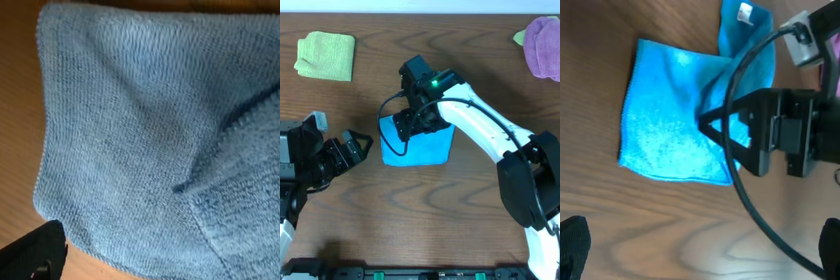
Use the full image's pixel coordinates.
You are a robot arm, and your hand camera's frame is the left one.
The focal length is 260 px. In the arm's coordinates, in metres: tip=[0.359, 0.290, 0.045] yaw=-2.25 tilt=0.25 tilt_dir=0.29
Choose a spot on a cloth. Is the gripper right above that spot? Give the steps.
Cloth: at (182, 121)
Going straight down, the gripper lands at: (191, 183)
Error right in the picture ≈ -0.005 m
Error up in the picture ≈ 0.035 m
Picture right, in the arm's axes = (cos(yaw), sin(yaw)) = (cos(-2.25), sin(-2.25)) = (-0.628, -0.778)
Picture up, in the arm's axes = (-sin(yaw), cos(yaw)) = (0.778, -0.628)
Move = error right × picture right + error up × picture up = -0.005 × (-0.628, -0.778) + 0.035 × (0.778, -0.628) = (0.030, -0.018) m
New position = tip + move = (0.359, 0.290) + (0.030, -0.018) = (0.389, 0.272) m
Length of the move = √(0.030² + (-0.018)²) = 0.035 m
Lined up (within 0.02 m)? 0.035 ≥ 0.02, so no
